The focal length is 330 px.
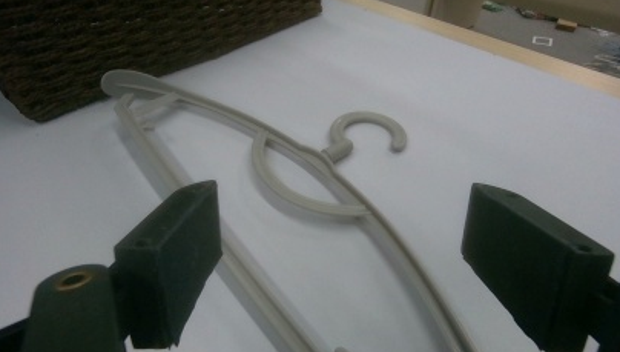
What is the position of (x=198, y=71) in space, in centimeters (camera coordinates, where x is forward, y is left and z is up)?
(36.8, 12.3, 11.5)

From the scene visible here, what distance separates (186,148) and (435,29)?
0.397 m

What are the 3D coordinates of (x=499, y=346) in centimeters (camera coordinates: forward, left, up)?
(16.9, -9.7, -8.7)

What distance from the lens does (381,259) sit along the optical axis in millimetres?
205

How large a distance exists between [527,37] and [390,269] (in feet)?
7.278

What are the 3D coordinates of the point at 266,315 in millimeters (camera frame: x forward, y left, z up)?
(182, 24, -76)

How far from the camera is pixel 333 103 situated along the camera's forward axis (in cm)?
32.3

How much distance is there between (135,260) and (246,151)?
0.710ft

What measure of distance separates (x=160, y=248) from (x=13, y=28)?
12.23 inches

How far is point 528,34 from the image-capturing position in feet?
6.221

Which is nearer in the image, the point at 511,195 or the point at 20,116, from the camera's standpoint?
the point at 511,195

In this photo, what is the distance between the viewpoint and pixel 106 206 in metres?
0.237

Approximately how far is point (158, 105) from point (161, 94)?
0.058ft

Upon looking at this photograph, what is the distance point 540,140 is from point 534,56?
21.5 cm

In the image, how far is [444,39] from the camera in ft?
1.379

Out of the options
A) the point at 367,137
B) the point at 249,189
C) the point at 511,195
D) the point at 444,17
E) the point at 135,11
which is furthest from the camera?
the point at 444,17

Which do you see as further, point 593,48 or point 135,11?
point 593,48

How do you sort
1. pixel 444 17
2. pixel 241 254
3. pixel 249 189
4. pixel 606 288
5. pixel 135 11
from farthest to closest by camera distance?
pixel 444 17 → pixel 135 11 → pixel 249 189 → pixel 241 254 → pixel 606 288

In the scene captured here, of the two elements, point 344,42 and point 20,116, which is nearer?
point 20,116

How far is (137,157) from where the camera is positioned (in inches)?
10.75

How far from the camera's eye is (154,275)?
0.210 ft

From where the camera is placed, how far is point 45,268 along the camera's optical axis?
0.669ft

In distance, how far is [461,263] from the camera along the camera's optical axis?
0.203m
